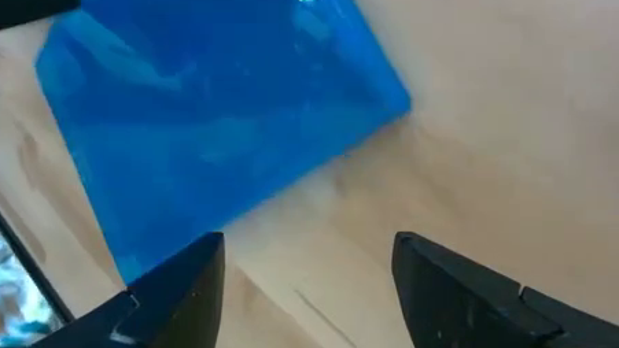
[request] Would you say point [144, 325] sits under 8.5 cm away from the camera? Return JSON.
[reply] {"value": true}
[request] Compute the norm of the vector from point [579, 41] to point [555, 337]. Answer in cm. Return JSON.
[reply] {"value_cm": 6.4}
[request] What depth does the camera see point [494, 74] at? Answer in cm. Return JSON.
[reply] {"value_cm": 10.8}
[request] does point [579, 41] exceed 7 cm in distance from the camera
Return JSON.
[reply] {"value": true}
[request] Between point [435, 328] and point [271, 182], what's the distance? Answer in cm. Return JSON.
[reply] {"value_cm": 8.2}
